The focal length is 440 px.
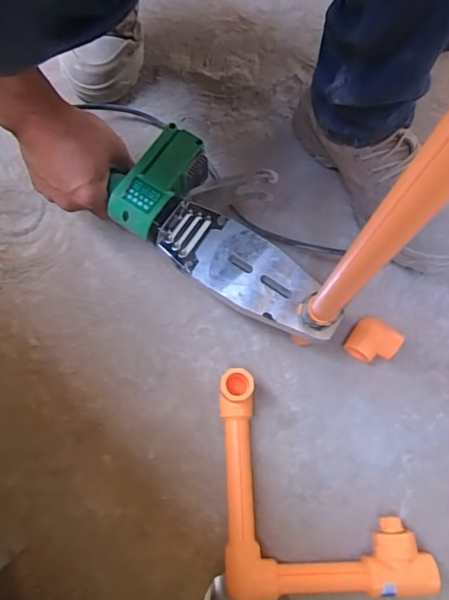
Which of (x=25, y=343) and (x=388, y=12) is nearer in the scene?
(x=388, y=12)

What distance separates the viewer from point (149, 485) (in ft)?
1.500

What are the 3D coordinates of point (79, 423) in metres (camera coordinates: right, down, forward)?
(-0.158, 0.134, 0.479)

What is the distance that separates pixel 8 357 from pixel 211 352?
0.742 feet

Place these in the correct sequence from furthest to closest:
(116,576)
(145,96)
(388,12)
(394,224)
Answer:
(145,96)
(116,576)
(388,12)
(394,224)

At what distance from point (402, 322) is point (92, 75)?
489 millimetres

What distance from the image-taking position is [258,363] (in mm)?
507

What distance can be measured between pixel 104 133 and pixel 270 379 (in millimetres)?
311

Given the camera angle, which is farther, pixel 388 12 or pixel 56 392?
pixel 56 392

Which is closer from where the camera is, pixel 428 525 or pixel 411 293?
pixel 428 525

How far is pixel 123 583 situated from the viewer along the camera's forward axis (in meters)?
0.428

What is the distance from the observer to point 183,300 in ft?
1.727

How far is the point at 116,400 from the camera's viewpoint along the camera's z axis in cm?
48.8

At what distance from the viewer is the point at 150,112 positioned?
23.29 inches

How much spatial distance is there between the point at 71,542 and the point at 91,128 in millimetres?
412

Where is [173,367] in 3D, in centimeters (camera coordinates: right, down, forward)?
(-5.8, 7.7, 50.4)

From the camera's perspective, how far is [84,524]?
0.451 m

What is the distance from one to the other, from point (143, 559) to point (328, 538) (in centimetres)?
18.6

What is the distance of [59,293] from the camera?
1.699 feet

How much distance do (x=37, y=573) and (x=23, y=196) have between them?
42.2 cm

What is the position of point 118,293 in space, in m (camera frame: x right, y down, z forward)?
(-0.126, -0.008, 0.526)

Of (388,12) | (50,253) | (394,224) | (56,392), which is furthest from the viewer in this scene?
(50,253)

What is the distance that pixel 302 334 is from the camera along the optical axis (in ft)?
1.448
